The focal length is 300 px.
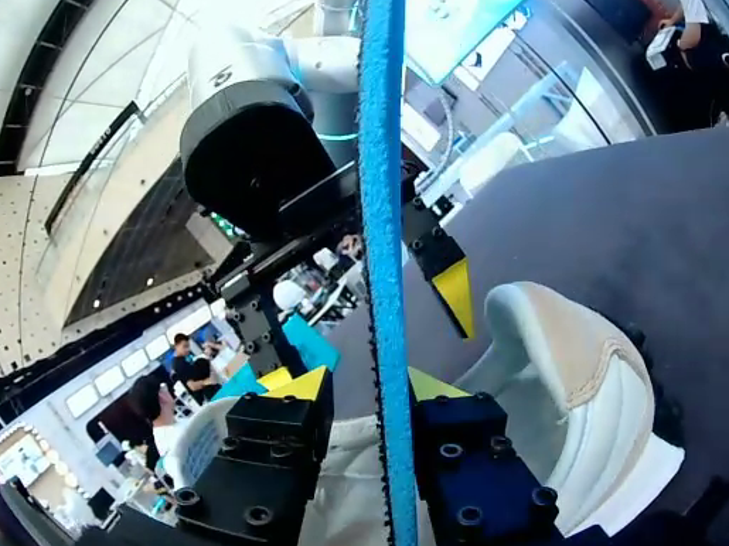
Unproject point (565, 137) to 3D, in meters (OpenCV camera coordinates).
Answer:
(1.392, -0.909, 1.567)

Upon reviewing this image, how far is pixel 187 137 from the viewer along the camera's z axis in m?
0.107

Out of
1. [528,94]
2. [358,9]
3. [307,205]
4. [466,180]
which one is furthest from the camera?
[528,94]

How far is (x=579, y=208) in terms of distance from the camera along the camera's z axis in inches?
11.60

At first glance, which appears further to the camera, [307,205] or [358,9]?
[358,9]

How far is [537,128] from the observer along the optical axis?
247.9cm

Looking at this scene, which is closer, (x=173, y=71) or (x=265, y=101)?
(x=265, y=101)

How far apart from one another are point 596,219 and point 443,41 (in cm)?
139.6

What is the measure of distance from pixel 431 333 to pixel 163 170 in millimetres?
6343

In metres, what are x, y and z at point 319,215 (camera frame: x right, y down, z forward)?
(-0.026, -0.032, 0.165)

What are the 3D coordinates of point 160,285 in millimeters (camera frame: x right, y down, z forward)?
(-5419, 403, 6645)

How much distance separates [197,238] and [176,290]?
5.011 feet

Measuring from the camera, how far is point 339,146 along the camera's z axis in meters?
0.322

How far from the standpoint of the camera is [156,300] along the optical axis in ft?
20.998

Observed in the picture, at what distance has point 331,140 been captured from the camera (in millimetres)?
315

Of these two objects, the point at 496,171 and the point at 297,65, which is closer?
the point at 297,65

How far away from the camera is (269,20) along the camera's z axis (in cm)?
394.8

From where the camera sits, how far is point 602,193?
0.267 metres

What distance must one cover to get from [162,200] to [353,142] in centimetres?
705.4

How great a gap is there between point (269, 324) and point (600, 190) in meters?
0.382

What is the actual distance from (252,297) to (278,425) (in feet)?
0.350

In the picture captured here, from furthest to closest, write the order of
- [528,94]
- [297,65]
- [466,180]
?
[528,94], [466,180], [297,65]

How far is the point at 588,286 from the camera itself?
20.4 cm
